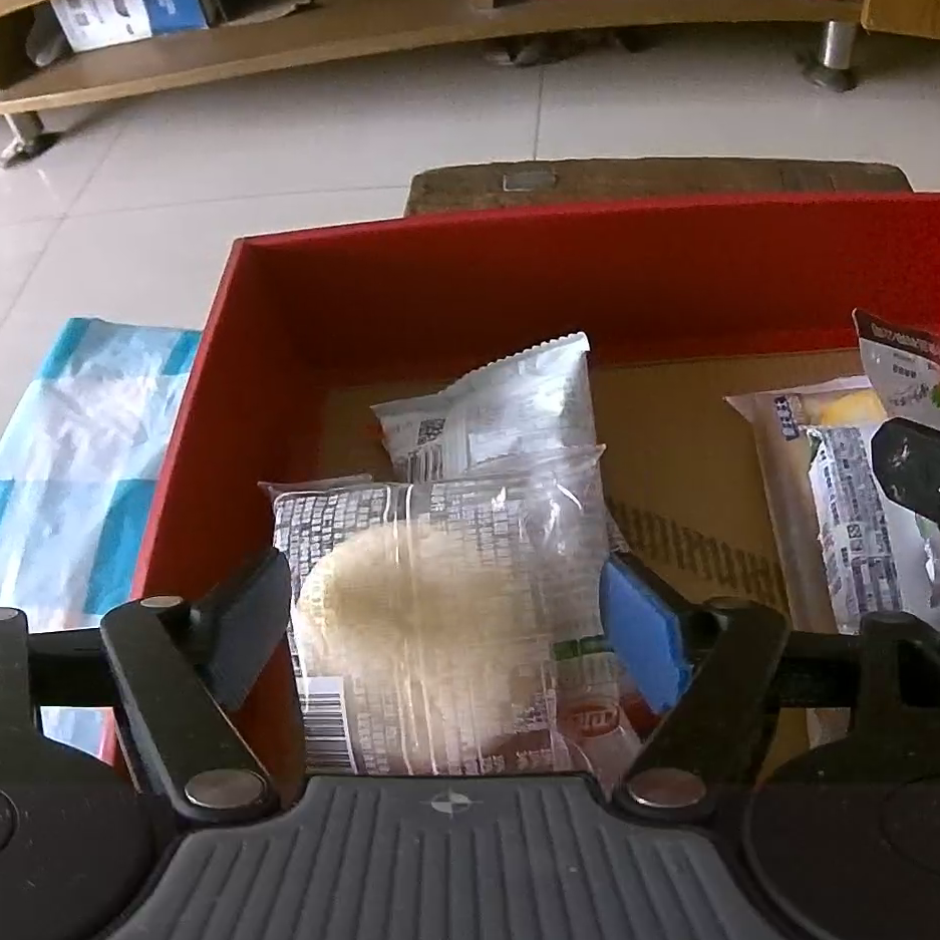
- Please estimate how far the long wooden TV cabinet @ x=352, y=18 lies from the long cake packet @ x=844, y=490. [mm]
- 768 millimeters
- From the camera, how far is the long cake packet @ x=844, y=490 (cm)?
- 18.9 centimeters
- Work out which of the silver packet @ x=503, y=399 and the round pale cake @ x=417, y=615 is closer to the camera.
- The round pale cake
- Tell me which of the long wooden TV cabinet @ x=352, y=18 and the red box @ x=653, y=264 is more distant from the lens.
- The long wooden TV cabinet
